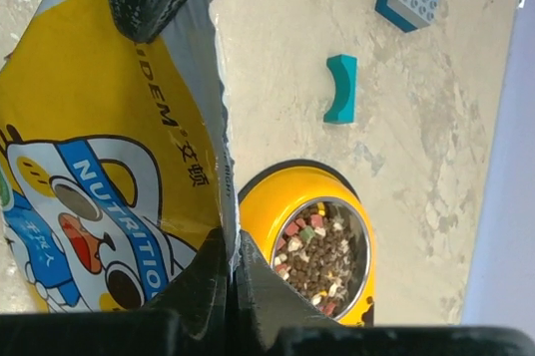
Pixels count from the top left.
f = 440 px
Operator: Give me the range from the camera to the pet food bag at pixel <100, 116>. Use inches. A rough figure will do. Tell me briefly.
Robot: Roughly 6 inches from the viewpoint.
Operator: Relative to the gripper, is the pet food bag at pixel <100, 116> on the left? Write 1 for yes and 0 for no.
Robot: 1
